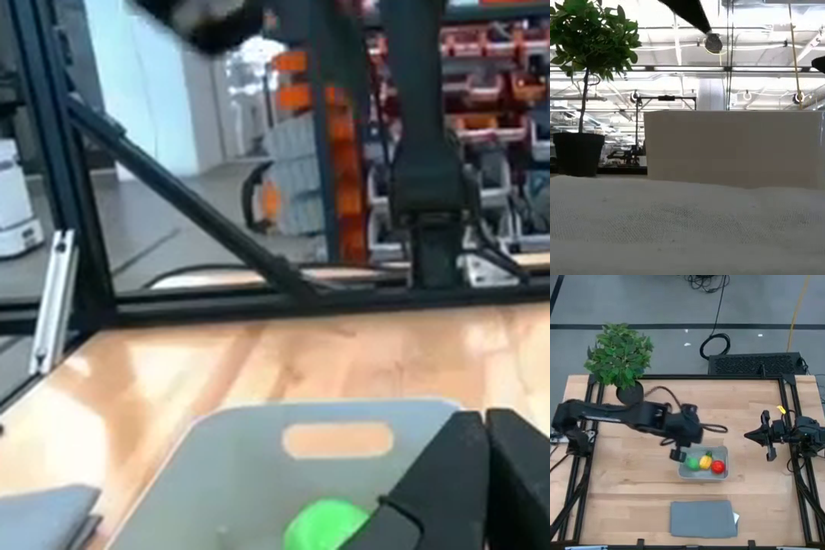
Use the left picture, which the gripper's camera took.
From the lens, the tub at <250, 456> is about 0.39 m away.
As far as I can tell, the spot at pixel <423, 526> is 0.07 m from the camera.
The 3D distance between the spot at pixel <252, 312> and the spot at pixel <461, 71> comes to 1.83 m.
The depth of the spot at pixel <519, 30> is 2.25 m.
The distance of the spot at pixel <423, 526> from the spot at pixel <532, 169> is about 2.40 m.
